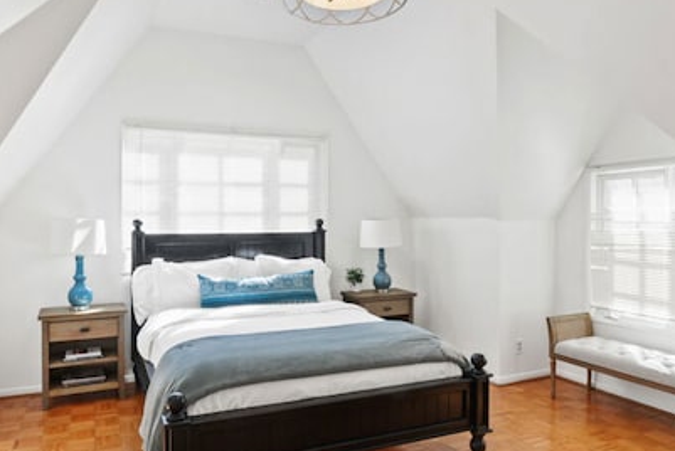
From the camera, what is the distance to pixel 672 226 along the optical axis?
3.94m

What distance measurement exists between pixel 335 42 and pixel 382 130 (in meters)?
0.89

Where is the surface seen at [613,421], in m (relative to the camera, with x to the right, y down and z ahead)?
(1.90, 1.35, 3.74)

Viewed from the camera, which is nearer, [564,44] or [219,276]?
[564,44]

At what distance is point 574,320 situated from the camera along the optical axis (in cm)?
443

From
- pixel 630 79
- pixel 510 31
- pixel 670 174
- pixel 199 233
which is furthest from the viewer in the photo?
pixel 199 233

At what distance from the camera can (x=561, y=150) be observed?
4.25 meters

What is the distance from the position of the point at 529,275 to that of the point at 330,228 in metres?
1.84

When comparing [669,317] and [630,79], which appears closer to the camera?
[630,79]

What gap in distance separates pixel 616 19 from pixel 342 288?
3.31m

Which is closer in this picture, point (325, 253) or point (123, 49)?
point (123, 49)

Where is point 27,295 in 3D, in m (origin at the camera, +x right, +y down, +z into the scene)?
(-2.40, 0.54, 4.07)

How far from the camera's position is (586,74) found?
3765mm

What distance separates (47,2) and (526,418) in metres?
3.75

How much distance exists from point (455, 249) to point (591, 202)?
1216mm

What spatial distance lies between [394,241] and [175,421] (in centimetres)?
300

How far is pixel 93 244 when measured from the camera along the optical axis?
3887 mm

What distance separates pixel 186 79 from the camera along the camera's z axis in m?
4.56

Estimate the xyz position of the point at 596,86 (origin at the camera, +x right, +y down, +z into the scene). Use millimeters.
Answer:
(1831, -983, 3856)

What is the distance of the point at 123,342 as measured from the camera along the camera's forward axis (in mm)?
4023

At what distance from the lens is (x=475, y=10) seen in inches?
128

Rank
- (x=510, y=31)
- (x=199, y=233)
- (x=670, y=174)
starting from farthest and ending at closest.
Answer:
(x=199, y=233) > (x=670, y=174) > (x=510, y=31)

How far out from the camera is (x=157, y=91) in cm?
448
